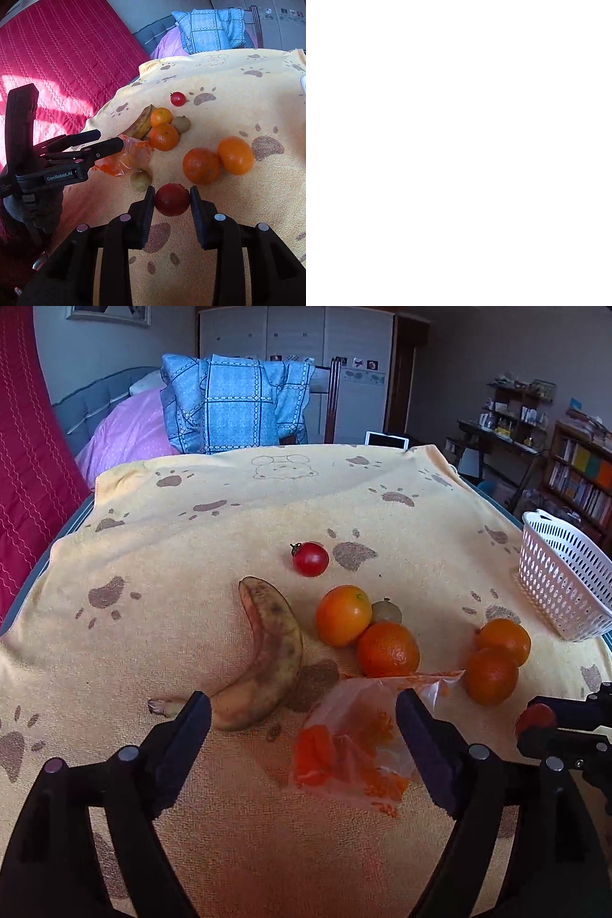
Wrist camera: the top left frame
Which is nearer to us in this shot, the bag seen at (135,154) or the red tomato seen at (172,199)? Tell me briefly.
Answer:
The red tomato, I think.
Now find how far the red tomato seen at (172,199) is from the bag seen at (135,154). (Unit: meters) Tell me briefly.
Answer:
About 0.090 metres.
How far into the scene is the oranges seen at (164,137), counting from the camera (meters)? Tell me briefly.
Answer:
About 0.187 metres from the camera.
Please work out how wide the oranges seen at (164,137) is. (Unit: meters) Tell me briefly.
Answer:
0.039 metres wide.
